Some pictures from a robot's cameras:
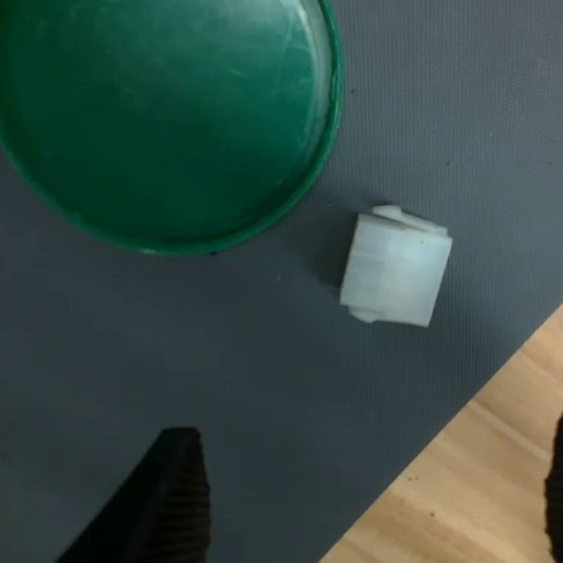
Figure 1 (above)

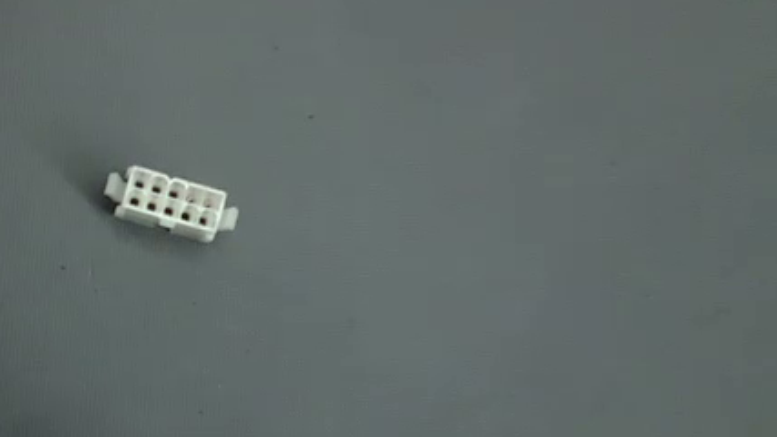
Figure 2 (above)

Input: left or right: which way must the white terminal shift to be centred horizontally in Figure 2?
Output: right
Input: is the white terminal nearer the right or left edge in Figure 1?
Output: right
